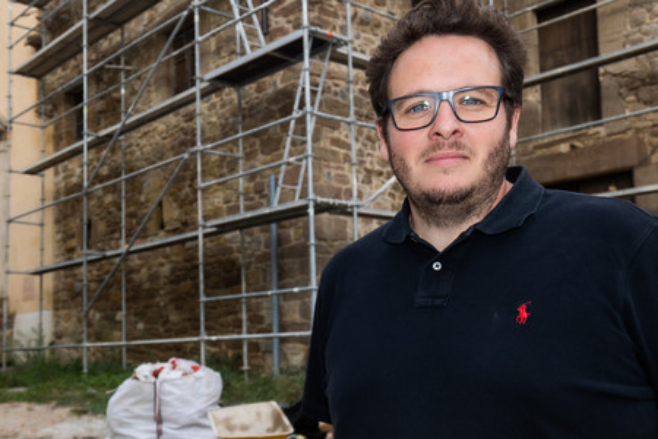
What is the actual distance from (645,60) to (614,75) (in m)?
0.38

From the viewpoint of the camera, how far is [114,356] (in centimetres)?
1303

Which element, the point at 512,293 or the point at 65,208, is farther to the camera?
the point at 65,208

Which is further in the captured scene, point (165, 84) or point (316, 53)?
point (165, 84)

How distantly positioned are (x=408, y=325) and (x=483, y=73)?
0.52 metres

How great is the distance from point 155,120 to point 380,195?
13.5 ft

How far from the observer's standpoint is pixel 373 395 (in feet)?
5.07

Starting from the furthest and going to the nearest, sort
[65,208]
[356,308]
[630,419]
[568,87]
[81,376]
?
1. [65,208]
2. [81,376]
3. [568,87]
4. [356,308]
5. [630,419]

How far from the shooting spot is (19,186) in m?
15.6

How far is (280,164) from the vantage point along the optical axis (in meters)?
9.16

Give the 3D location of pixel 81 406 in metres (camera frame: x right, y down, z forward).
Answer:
(-2.92, 2.19, 10.01)

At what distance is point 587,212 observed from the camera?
5.01ft

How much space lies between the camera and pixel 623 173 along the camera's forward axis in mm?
9830

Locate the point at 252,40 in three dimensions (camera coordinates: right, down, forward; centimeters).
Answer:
(-97, -226, 1058)

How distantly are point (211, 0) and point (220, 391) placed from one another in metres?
5.57

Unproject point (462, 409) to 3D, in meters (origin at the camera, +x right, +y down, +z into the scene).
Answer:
(0.22, 0.31, 1.44)

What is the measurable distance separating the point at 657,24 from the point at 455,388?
9.15 m

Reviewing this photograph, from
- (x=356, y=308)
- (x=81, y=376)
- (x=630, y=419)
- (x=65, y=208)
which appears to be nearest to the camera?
(x=630, y=419)

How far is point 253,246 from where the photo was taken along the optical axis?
1048 centimetres

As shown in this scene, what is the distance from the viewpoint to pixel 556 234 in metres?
1.52

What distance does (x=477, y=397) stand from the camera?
1434 mm

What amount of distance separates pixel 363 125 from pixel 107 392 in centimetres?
464

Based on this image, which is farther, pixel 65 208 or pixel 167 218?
pixel 65 208
